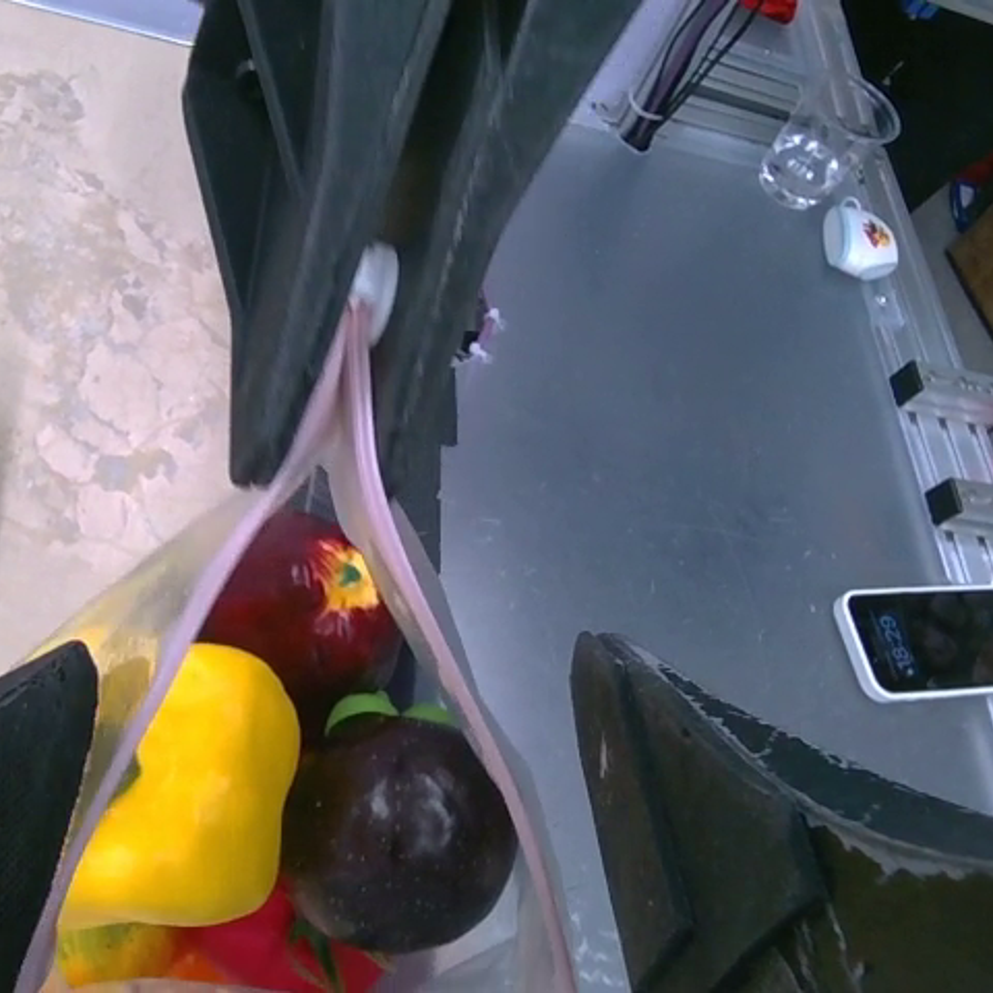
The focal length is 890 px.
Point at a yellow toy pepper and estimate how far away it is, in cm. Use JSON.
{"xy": [176, 867], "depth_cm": 18.5}
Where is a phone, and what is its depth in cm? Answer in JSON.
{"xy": [938, 640], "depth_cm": 61.1}
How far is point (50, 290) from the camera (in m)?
0.572
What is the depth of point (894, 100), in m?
1.393
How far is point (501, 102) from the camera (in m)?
0.105
